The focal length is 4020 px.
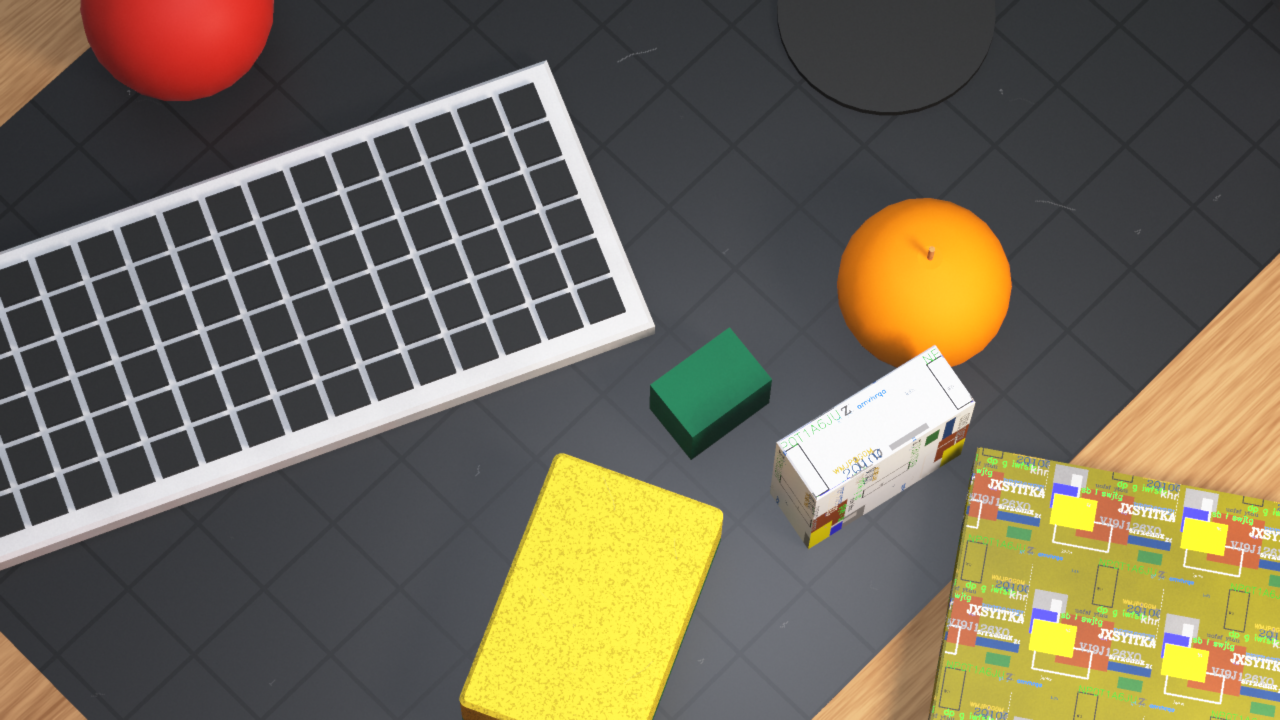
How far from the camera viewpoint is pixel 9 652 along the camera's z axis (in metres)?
1.66

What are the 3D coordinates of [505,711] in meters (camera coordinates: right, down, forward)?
(-0.054, 0.141, 1.618)

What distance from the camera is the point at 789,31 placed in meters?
1.75

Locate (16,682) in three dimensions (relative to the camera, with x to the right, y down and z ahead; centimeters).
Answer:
(-25.7, 13.3, 165.8)

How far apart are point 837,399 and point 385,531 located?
0.651 ft

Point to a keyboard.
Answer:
(300,308)

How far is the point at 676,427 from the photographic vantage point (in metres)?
1.68

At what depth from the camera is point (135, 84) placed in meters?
1.70

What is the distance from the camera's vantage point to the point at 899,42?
1748mm

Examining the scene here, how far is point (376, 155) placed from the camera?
1.72 meters

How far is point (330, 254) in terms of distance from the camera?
1.70 m

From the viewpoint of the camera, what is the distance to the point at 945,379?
162.7 centimetres

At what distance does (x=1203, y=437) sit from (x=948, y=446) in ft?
0.38

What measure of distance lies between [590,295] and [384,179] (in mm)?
103

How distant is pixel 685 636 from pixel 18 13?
0.40 m
